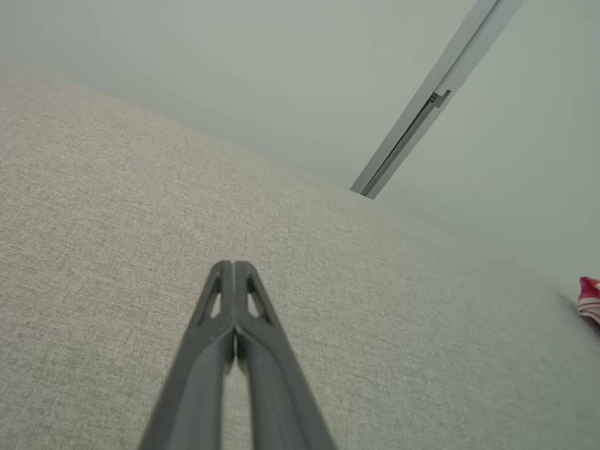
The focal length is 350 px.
What's the camera depth reading for point (92,145)?
=> ~277 millimeters
For this photo, is point (100,150) or point (389,443) closer to the camera?
=> point (389,443)
What is the distance between the camera and point (574,310)?
=> ~504 millimeters
Guess how far point (72,253) is from the lens.
=> ~185 millimeters
